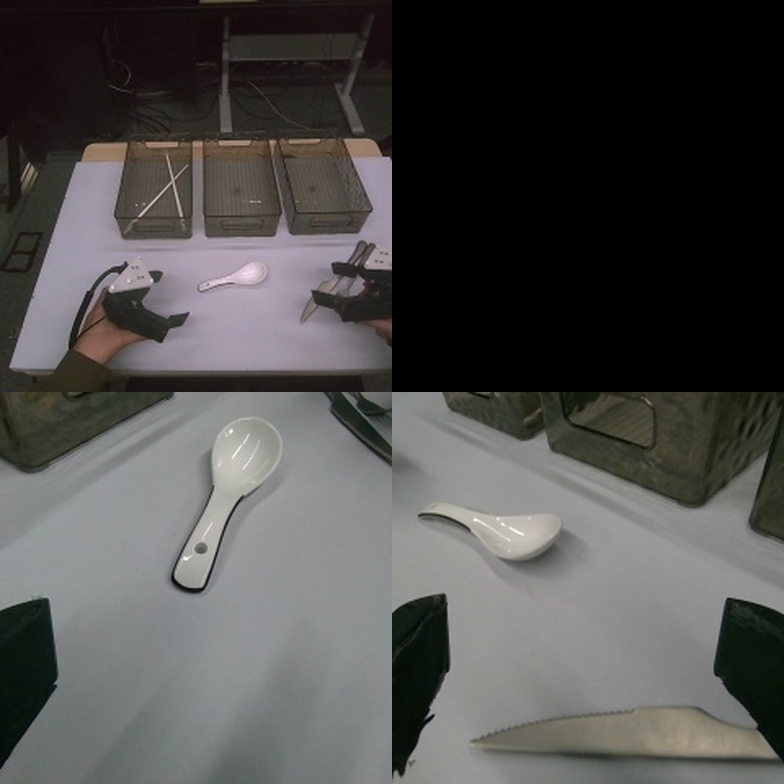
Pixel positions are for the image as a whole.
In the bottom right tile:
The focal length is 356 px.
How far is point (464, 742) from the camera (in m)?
0.158
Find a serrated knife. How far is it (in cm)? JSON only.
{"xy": [624, 735], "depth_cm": 14.6}
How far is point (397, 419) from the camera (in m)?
0.429
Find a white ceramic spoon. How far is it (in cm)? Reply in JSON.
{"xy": [504, 531], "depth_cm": 23.2}
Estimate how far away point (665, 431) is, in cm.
20.7
